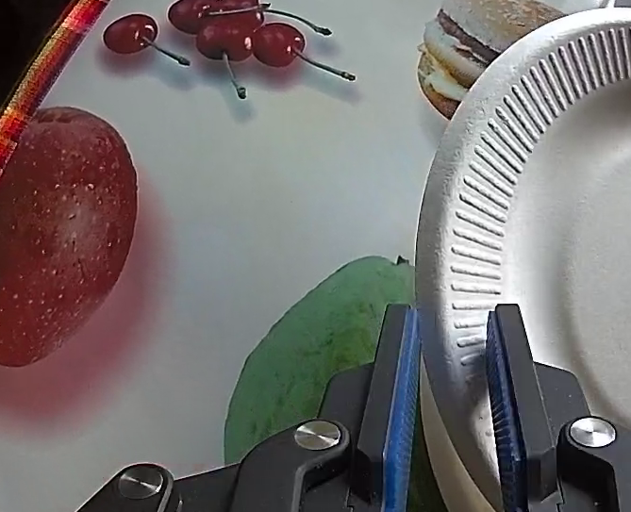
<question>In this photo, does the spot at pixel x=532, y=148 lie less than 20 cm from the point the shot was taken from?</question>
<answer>yes</answer>
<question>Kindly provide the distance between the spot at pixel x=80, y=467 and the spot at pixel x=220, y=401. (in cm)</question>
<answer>4.4 cm</answer>
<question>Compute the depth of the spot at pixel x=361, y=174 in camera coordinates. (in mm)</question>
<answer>177 mm</answer>
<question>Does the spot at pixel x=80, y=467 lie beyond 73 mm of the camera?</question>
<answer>yes</answer>
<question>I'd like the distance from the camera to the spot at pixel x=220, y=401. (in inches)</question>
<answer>6.0 in</answer>
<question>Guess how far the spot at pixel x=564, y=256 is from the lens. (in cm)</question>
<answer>14.0 cm</answer>
